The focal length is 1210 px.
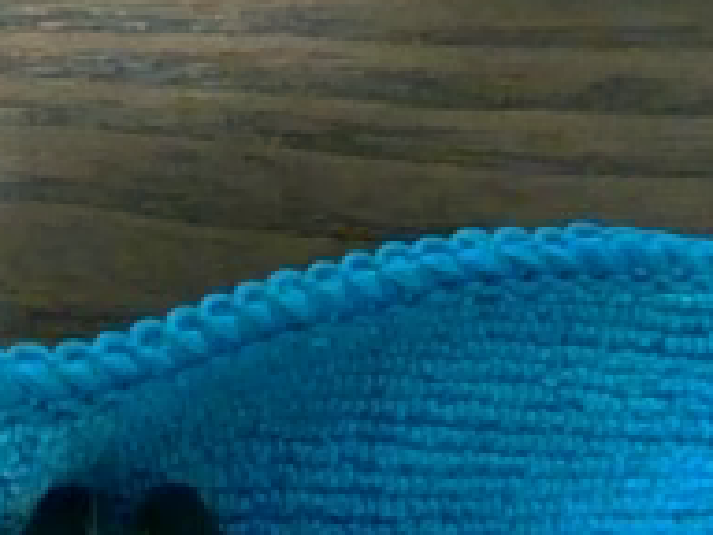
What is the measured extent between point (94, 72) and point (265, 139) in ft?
0.051

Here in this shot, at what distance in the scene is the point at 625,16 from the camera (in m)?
0.104

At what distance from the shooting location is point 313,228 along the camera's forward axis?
0.334ft

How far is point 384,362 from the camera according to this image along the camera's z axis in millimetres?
98

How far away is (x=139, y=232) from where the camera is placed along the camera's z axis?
10.1 cm

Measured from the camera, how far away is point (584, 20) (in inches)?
4.09

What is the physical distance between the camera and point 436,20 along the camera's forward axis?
103 millimetres

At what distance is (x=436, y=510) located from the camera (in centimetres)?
10.0

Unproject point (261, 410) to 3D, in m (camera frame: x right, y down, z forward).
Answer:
(-0.008, 0.011, 0.098)

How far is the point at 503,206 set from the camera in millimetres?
103

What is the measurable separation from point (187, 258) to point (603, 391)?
34mm

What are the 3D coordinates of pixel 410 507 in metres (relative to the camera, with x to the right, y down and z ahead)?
(0.004, 0.018, 0.100)

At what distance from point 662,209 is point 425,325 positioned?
0.022m

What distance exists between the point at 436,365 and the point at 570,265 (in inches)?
0.50

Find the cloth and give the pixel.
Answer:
[696, 495]
